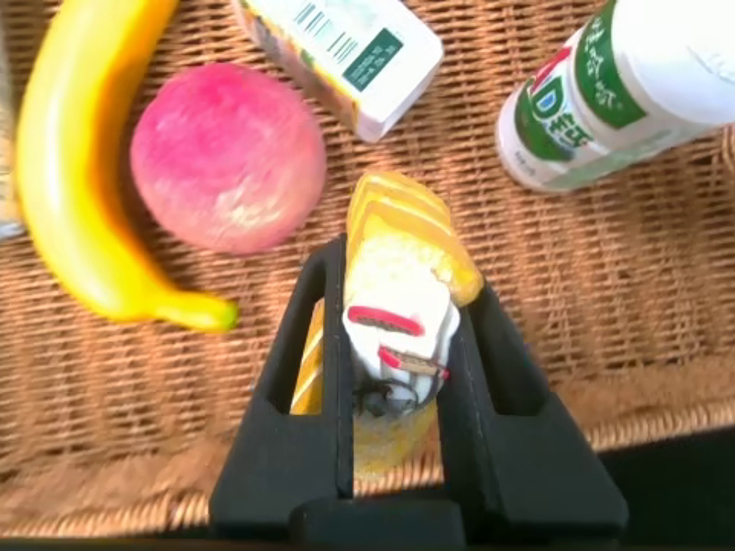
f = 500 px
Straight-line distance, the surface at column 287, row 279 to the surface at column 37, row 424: 12.7 centimeters.
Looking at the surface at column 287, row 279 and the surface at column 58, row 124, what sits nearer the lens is the surface at column 58, row 124.
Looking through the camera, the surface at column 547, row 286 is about 23.4 centimeters away.
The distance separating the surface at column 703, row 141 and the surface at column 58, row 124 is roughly 28.5 centimeters.
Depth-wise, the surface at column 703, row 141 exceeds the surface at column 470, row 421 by 16.6 centimeters.
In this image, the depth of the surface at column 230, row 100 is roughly 15.8 centimeters.
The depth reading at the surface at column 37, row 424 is 21.1 centimeters.
